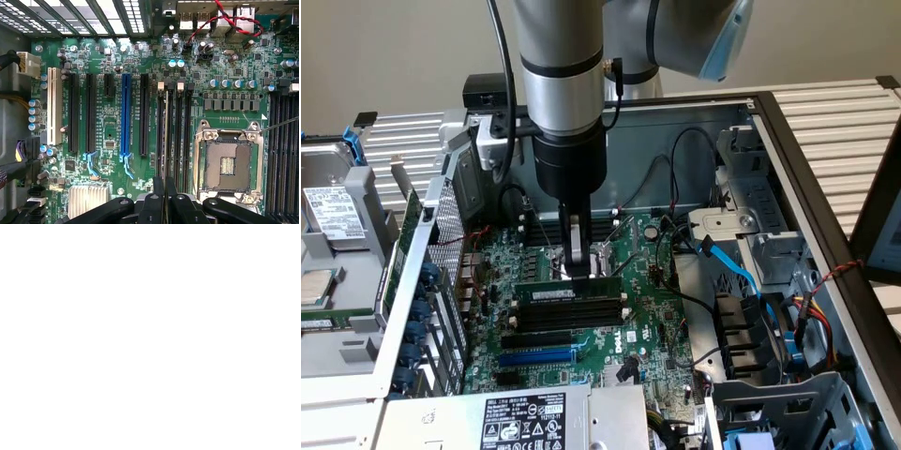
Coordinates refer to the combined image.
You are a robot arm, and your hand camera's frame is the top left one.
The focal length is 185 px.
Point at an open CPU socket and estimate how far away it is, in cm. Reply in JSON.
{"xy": [228, 162], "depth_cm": 20.7}
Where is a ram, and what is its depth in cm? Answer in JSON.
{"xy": [166, 130], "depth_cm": 20.5}
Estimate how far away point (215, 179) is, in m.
0.207
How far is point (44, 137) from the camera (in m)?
0.214
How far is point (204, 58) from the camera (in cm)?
19.8
